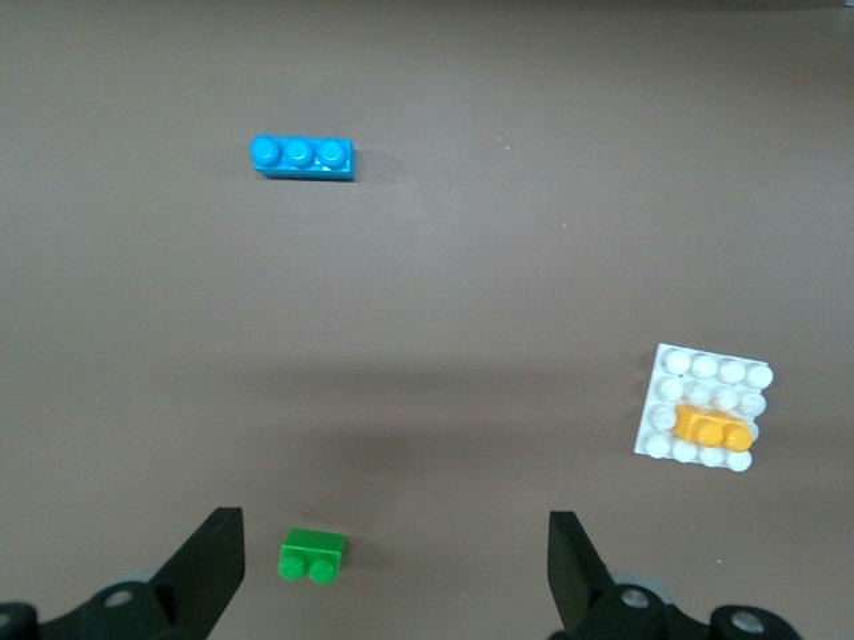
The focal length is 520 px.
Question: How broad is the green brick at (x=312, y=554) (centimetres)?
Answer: I'd estimate 6.6 cm.

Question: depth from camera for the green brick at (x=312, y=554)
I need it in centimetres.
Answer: Around 54.4 cm.

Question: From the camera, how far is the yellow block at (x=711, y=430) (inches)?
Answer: About 21.0 in.

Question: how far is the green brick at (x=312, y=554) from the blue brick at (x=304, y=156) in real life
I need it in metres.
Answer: About 0.406 m apart.

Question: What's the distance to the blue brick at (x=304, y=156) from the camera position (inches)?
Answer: I'd estimate 19.3 in.

